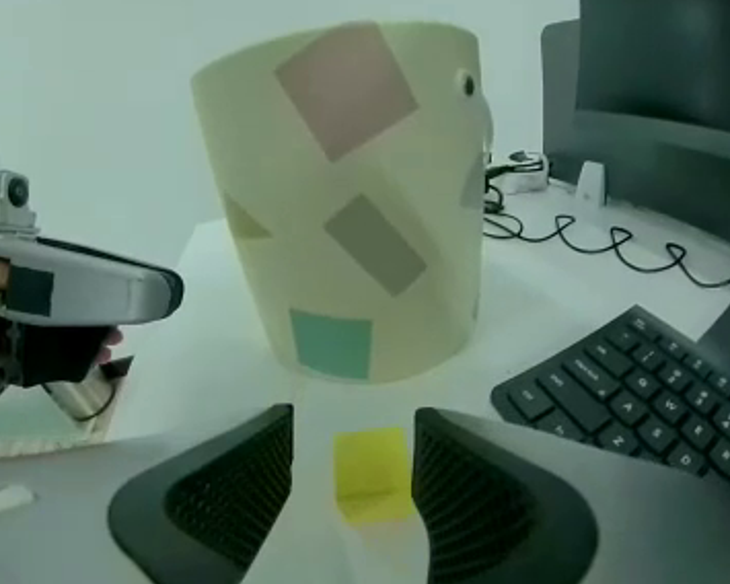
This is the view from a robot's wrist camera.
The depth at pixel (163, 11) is 0.39 m.
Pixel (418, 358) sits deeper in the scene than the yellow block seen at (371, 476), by 0.07 m.
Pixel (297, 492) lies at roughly 0.14 m from the camera.
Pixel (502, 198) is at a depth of 0.39 m.
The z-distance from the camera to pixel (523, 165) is 0.43 m.
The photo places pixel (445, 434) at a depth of 0.08 m.
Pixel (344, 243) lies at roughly 0.14 m from the camera.
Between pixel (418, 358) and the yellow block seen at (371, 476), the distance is 0.08 m.
